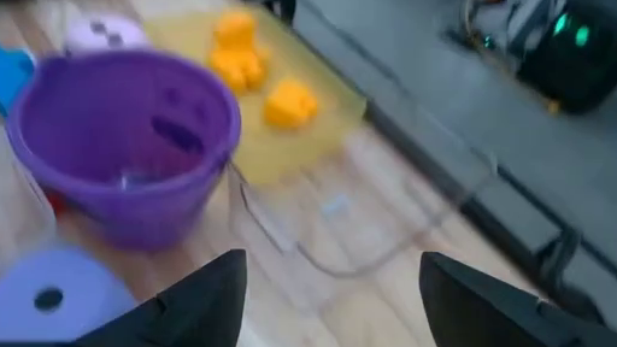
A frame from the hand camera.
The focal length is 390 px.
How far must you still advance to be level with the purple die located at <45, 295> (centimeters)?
About 12.4 cm.

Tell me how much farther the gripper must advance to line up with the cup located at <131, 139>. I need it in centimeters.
The cup located at <131, 139> is 29.8 cm ahead.

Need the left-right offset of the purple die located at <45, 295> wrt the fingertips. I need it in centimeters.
My estimate is 17.9 cm left.

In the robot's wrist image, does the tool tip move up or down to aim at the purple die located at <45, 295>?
Down, as the camera sees it.

